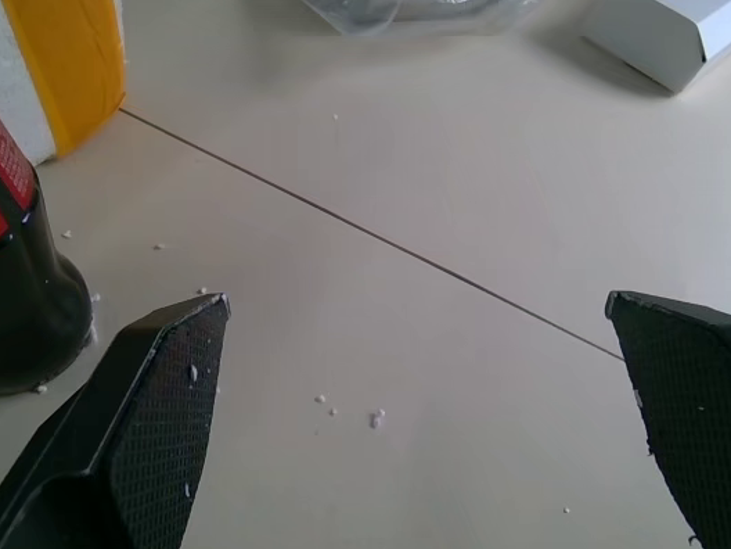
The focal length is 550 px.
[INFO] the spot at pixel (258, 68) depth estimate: 0.309 m.
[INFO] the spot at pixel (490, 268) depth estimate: 0.252 m.
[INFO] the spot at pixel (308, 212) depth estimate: 0.257 m.
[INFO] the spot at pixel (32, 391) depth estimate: 0.187 m.
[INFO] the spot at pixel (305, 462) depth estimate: 0.186 m.
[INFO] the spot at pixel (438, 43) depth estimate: 0.365 m.
